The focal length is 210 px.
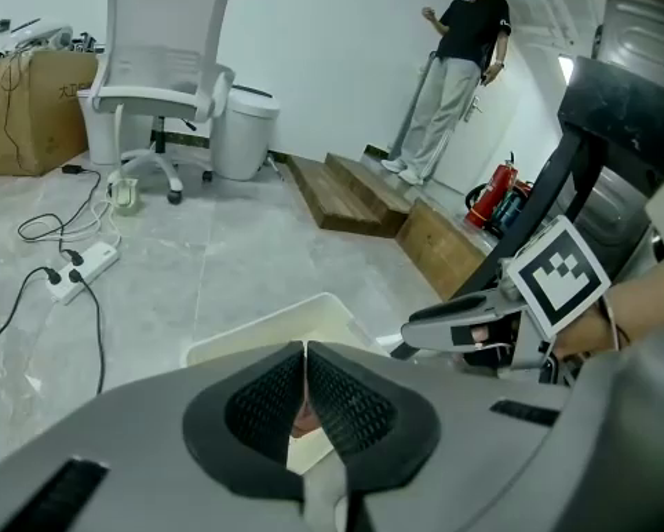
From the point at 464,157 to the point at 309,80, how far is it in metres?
2.19

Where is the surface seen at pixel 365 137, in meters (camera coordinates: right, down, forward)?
(0.344, -1.183, 1.721)

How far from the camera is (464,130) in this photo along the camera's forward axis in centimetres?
200.3

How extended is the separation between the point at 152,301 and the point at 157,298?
0.02m

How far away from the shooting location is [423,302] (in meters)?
0.93

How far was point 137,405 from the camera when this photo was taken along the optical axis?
0.04 m

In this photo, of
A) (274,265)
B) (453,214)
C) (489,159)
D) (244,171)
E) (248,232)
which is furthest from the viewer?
(489,159)

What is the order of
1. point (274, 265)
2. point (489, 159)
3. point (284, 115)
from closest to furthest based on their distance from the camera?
point (274, 265)
point (284, 115)
point (489, 159)

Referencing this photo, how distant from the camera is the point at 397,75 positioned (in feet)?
4.49

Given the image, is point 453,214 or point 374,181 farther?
point 374,181

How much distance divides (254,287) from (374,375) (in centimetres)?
59.5

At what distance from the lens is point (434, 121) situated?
44.53 inches

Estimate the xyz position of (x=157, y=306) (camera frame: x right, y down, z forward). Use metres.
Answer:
(-0.439, 0.119, 0.427)

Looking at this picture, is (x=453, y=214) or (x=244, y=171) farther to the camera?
(x=453, y=214)

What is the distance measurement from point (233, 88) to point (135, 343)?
1475 mm

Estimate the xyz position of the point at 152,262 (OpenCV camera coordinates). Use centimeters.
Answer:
(-53.9, 0.5, 49.6)

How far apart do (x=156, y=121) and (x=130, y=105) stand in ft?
0.98

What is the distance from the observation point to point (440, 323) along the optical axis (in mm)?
202

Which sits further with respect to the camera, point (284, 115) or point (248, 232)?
point (284, 115)

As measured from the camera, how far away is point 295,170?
143.5 cm

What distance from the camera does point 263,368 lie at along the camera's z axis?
0.08 metres

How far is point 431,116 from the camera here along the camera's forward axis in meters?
1.18

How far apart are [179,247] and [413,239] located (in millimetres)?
1138
